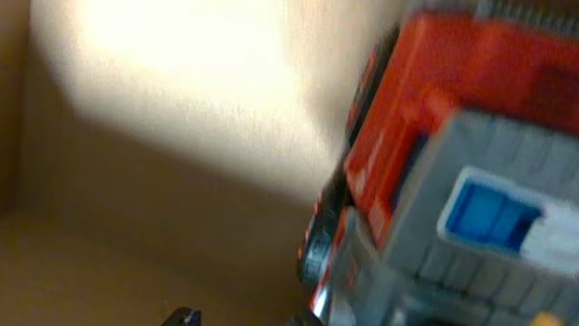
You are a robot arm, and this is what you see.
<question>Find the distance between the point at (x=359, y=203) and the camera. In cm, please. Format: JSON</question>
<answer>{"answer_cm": 9.8}</answer>
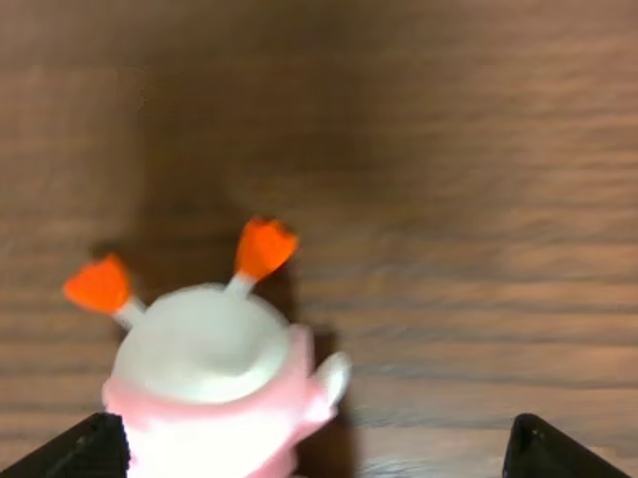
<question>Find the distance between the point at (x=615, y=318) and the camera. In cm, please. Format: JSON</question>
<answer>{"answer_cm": 17.3}</answer>
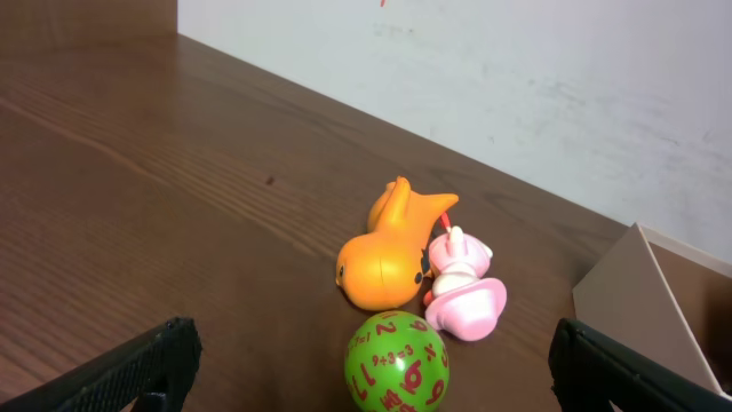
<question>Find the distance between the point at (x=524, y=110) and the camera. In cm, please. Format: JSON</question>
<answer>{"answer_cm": 54.9}</answer>
